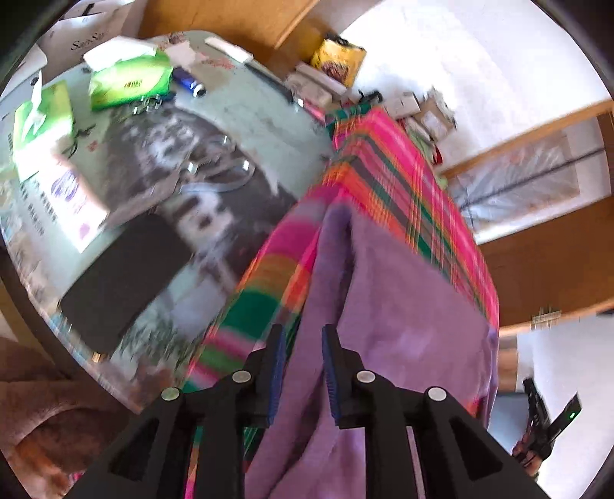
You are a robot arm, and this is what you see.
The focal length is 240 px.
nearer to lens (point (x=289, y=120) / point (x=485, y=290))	point (x=289, y=120)
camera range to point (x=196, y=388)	4.7 inches
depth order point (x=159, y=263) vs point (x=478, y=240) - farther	point (x=478, y=240)
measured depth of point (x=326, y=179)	9.0 inches
